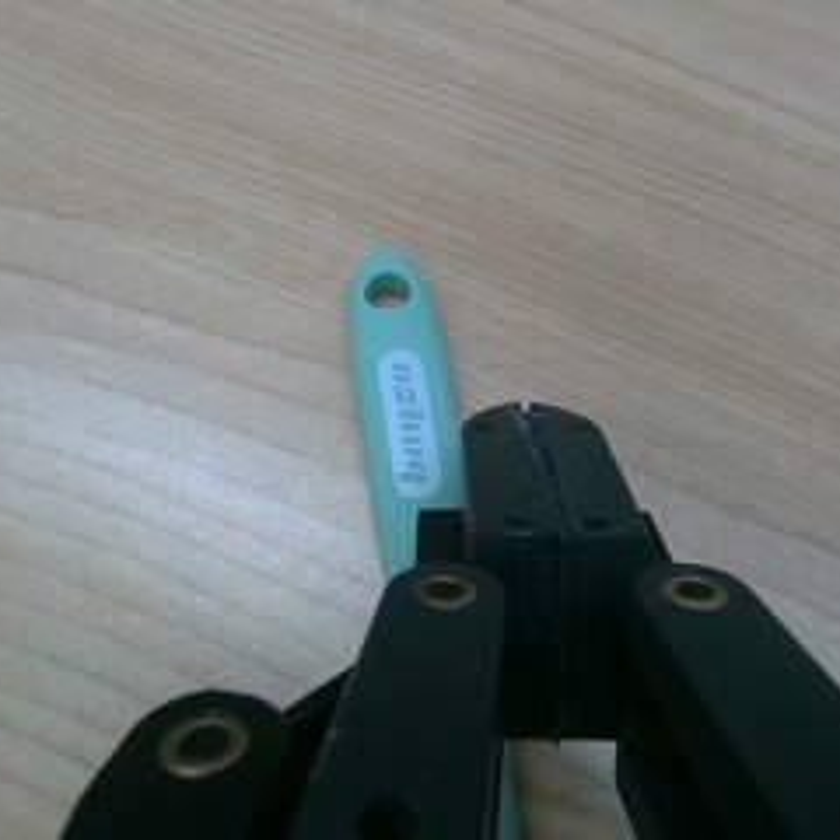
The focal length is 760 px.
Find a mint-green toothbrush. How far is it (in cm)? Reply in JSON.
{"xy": [397, 344], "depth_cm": 12.2}
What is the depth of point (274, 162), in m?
0.144
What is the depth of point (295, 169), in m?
0.143
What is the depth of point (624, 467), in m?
0.119
